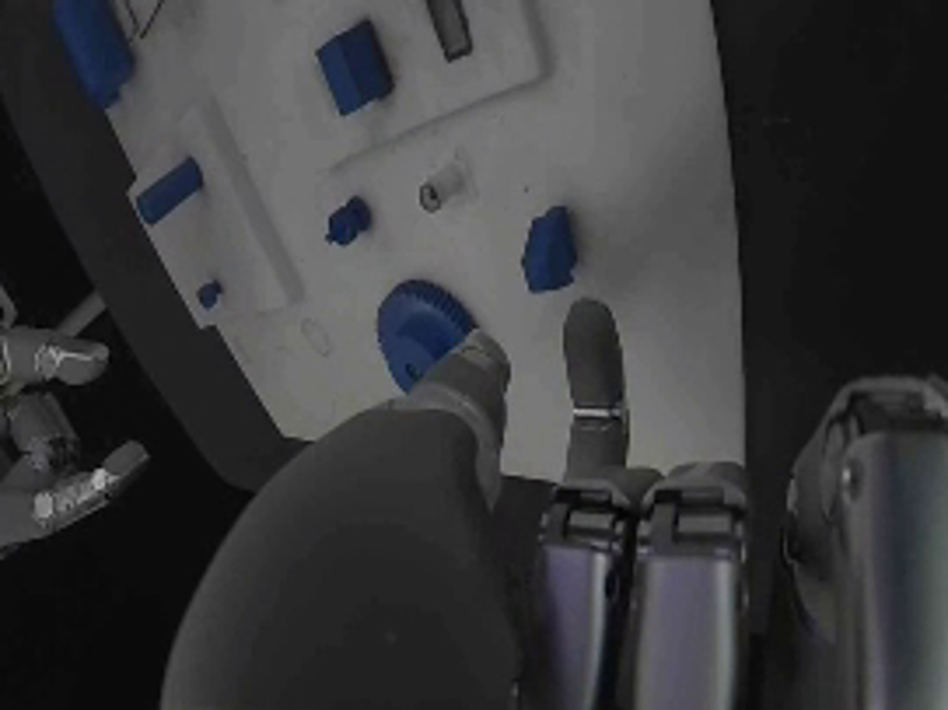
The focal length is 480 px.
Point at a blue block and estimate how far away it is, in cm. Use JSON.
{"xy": [355, 68], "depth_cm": 13.9}
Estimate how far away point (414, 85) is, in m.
0.149
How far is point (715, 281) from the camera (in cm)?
14.4
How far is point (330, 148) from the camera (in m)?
0.183
